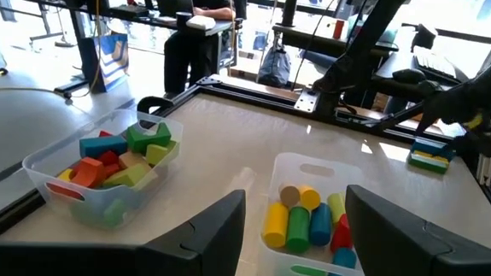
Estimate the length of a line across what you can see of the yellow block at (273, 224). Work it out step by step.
Physical size ≈ 3.0 cm
Edge pixels: (265, 223), (287, 226)
Size in pixels = √((287 − 265)² + (226 − 223)²) = 22 px
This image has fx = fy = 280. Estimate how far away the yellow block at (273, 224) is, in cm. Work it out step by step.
Depth = focal length × physical size / size in pixels = 280 × 3.0 / 22 = 38.2 cm
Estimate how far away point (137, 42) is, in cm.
344.3
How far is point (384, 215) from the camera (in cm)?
7.8
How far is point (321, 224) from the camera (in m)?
0.384
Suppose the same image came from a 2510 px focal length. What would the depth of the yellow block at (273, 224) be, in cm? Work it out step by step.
Depth = focal length × physical size / size in pixels = 2510 × 3.0 / 22 = 342.3 cm
